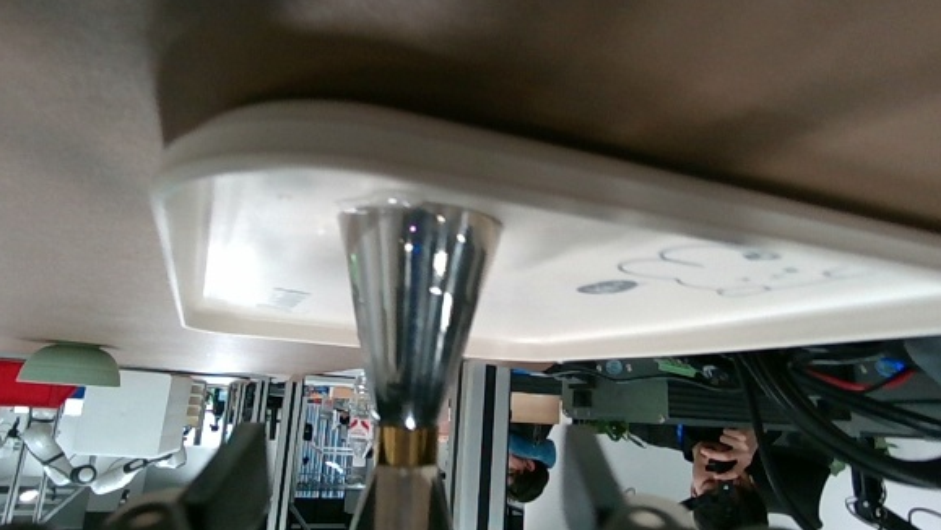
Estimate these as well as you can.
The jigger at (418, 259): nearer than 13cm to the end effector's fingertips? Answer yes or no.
Yes.
